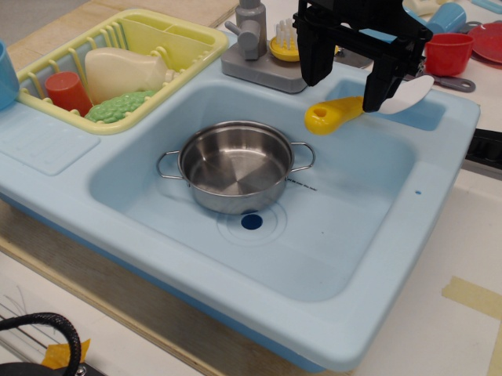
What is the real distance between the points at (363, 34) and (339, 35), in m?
0.016
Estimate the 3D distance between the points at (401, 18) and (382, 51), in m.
0.023
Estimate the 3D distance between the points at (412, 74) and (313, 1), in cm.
8.3
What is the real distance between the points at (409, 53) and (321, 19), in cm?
6.9
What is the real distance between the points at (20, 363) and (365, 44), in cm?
28.6
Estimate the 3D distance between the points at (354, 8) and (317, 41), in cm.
4.5
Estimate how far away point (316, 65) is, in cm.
36.0
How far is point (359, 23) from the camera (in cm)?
30.5
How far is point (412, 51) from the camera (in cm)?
30.3
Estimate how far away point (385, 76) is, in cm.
31.4
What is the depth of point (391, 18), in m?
0.306
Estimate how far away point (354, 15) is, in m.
0.305
